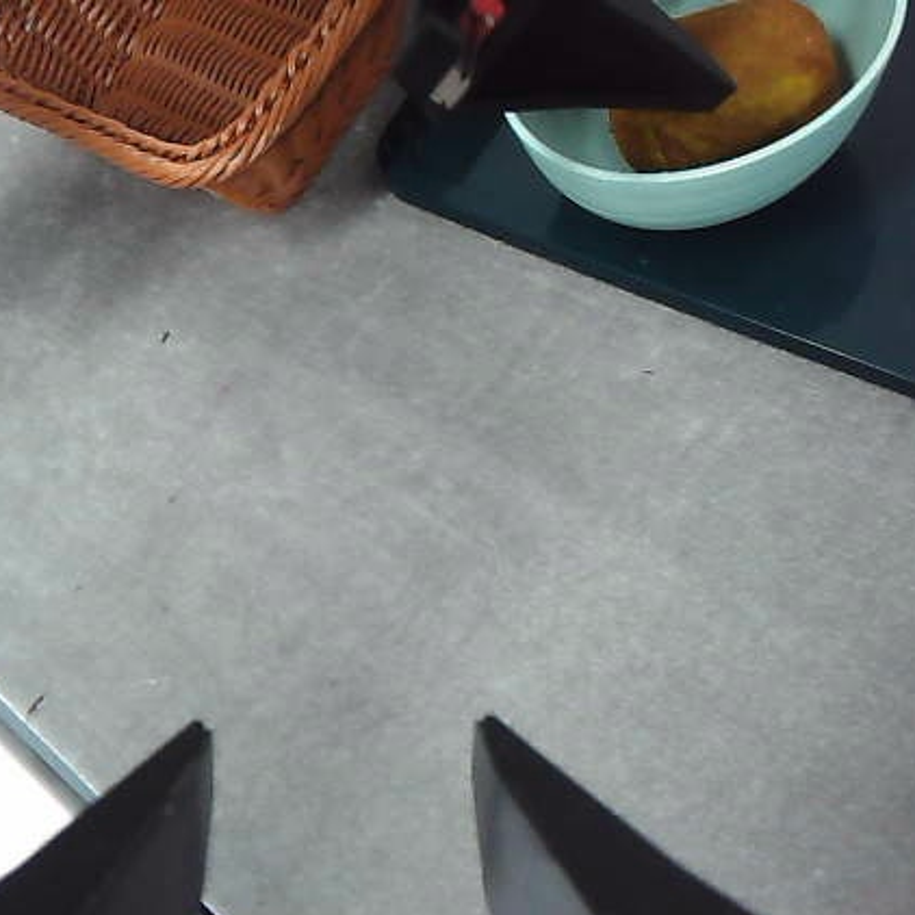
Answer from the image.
The bowl at column 712, row 185, left or right of the fingertips, and how much?

right 4.2 inches

how far is the bowl at column 712, row 185 off the gripper line vertically in the hand cam

up 2.3 inches

Relative to the hand, does the golden fruit at column 779, row 66 fall on the left or right?

right

